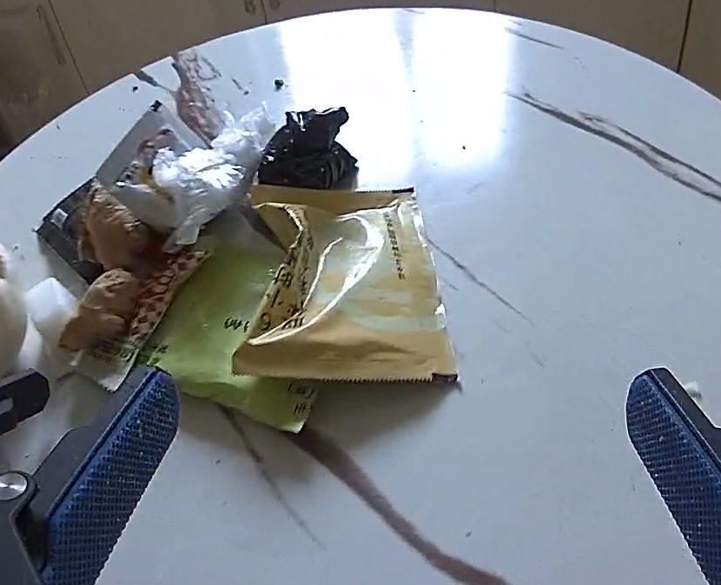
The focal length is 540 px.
Point to a round white marble table, then give the depth in inches. Answer N/A if you can't see it. x=578, y=200, 9.0 inches
Depth of the point at x=298, y=301 from the viewer? about 7.7 inches
Which one is closer to the lens, the yellow packet located at x=353, y=296 or the point at x=397, y=543, in this image? Answer N/A if you can't see it. the point at x=397, y=543
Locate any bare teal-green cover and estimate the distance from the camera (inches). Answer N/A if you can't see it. N/A
